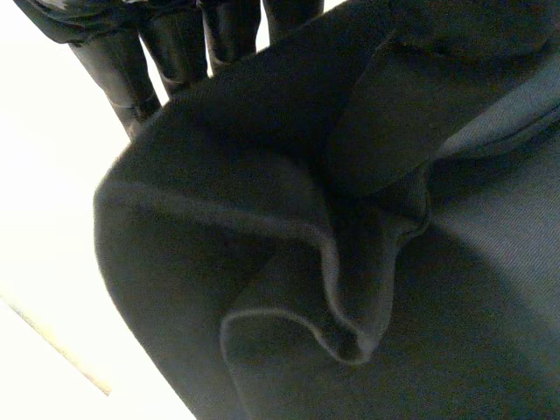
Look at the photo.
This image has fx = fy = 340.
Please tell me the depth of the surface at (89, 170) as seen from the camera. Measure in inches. 25
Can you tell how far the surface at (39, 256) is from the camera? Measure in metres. 0.62
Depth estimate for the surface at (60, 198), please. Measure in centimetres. 62
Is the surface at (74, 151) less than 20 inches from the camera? no
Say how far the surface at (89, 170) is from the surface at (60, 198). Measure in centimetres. 7
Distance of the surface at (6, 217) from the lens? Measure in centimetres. 60
